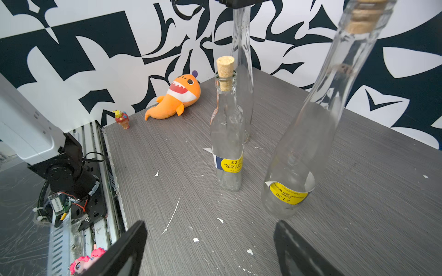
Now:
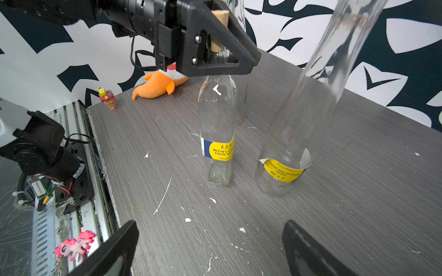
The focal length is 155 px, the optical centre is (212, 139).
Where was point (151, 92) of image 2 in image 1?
[162, 113]
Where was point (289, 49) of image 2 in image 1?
[292, 72]
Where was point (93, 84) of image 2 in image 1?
[109, 105]
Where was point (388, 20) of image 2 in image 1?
[384, 48]
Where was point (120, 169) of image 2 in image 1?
[132, 187]
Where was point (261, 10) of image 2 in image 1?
[264, 38]
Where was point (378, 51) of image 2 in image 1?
[377, 75]
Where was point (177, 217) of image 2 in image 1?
[186, 236]
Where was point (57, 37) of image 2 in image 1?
[82, 66]
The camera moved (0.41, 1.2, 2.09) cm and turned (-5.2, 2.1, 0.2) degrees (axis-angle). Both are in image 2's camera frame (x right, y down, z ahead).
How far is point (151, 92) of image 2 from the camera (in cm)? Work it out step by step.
In image 1: (162, 113)
Lens distortion: small
Corrected for the turn = (162, 113) rotated by (5.2, -2.1, -0.2) degrees = (154, 98)
Disparity in y = 98 − 92 = 6 px, too small to triangulate
Depth by eye ≈ 51.1 cm
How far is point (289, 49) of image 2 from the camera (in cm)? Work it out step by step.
In image 1: (292, 72)
Lens distortion: small, but non-square pixels can throw off triangulation
Depth by eye ≈ 61.4 cm
